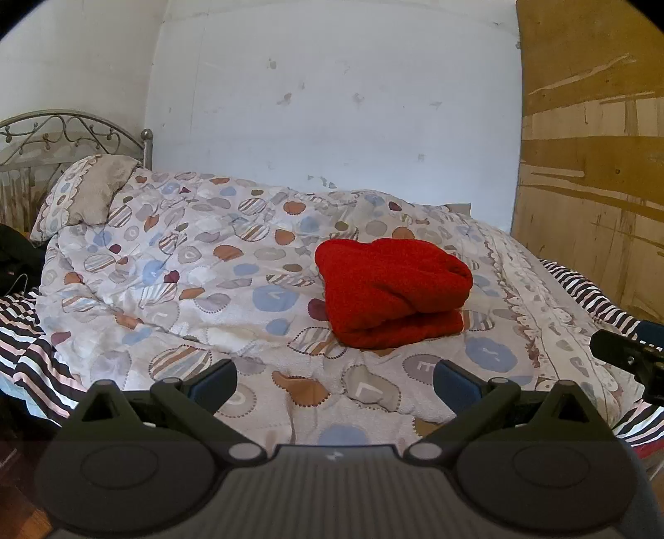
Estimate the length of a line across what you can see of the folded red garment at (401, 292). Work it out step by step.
Actual size: about 18.9 cm
Edges: (324, 295), (470, 291)
Size in pixels = sqrt((470 - 324)^2 + (295 - 291)^2) = 146 px
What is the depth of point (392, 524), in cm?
3.8
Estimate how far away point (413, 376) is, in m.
0.326
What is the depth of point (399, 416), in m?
0.275
